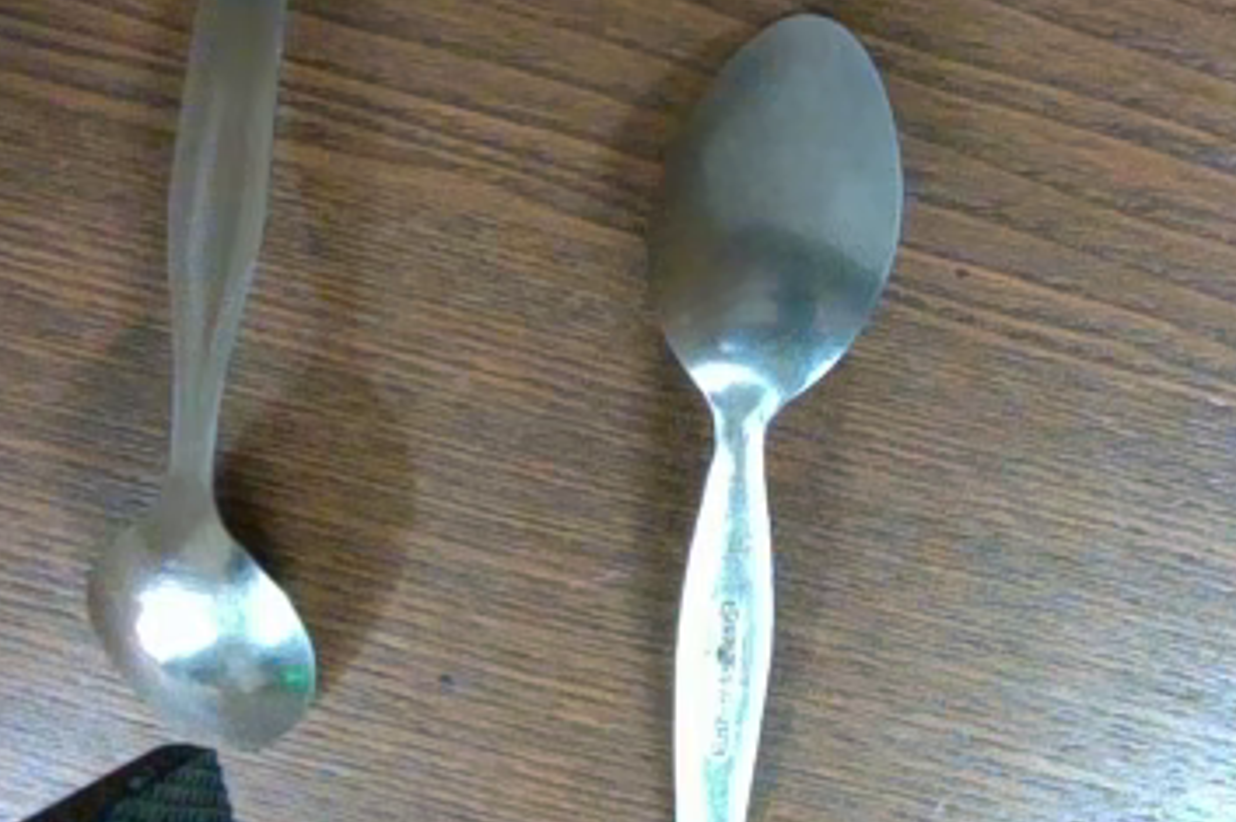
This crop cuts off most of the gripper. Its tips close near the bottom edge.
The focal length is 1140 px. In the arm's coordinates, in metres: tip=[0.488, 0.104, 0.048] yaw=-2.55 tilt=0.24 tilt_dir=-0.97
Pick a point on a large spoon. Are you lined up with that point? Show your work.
Large spoon: at (751, 435)
Going straight down, the gripper lands at: (774, 593)
Gap right in the picture ≈ -0.003 m
Gap up in the picture ≈ 0.020 m
Picture right, in the arm's axes = (cos(yaw), sin(yaw)) = (cos(-2.55), sin(-2.55)) = (-0.830, -0.558)
Picture up, in the arm's axes = (-sin(yaw), cos(yaw)) = (0.558, -0.830)
Move = gap right × picture right + gap up × picture up = -0.003 × (-0.830, -0.558) + 0.020 × (0.558, -0.830) = (0.014, -0.015) m
New position = tip + move = (0.488, 0.104) + (0.014, -0.015) = (0.502, 0.089) m
Length of the move = √(0.014² + (-0.015)²) = 0.021 m
Lined up (within 0.02 m)? 0.021 ≥ 0.02, so no
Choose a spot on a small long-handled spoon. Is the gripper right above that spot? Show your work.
Small long-handled spoon: at (211, 295)
Going straight down, the gripper lands at: (774, 593)
Gap right in the picture ≈ -0.063 m
Gap up in the picture ≈ 0.037 m
Picture right, in the arm's axes = (cos(yaw), sin(yaw)) = (cos(-2.55), sin(-2.55)) = (-0.830, -0.558)
Picture up, in the arm's axes = (-sin(yaw), cos(yaw)) = (0.558, -0.830)
Move = gap right × picture right + gap up × picture up = -0.063 × (-0.830, -0.558) + 0.037 × (0.558, -0.830) = (0.073, 0.004) m
New position = tip + move = (0.488, 0.104) + (0.073, 0.004) = (0.561, 0.108) m
Length of the move = √(0.073² + 0.004²) = 0.073 m
Lined up (within 0.02 m)? 0.073 ≥ 0.02, so no
